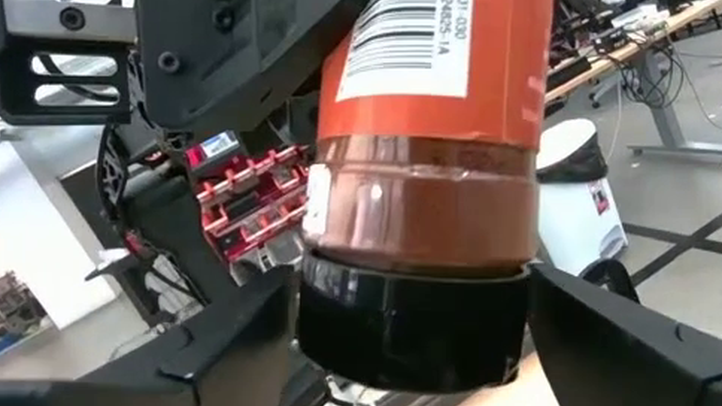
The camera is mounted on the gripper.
**Question:** Can you tell me how I should move the hand, sideways, vertically and forward or back, to get to the barcode located at (437, 18) (m)?
**Answer:** 0.003 m right / 0.056 m up / 0.002 m back

